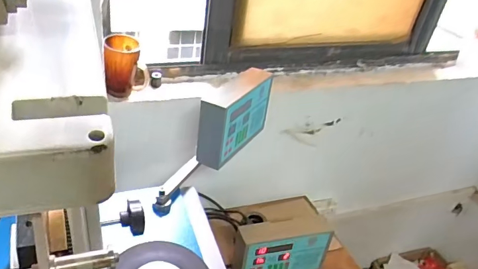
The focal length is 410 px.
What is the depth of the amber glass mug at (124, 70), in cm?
91.7
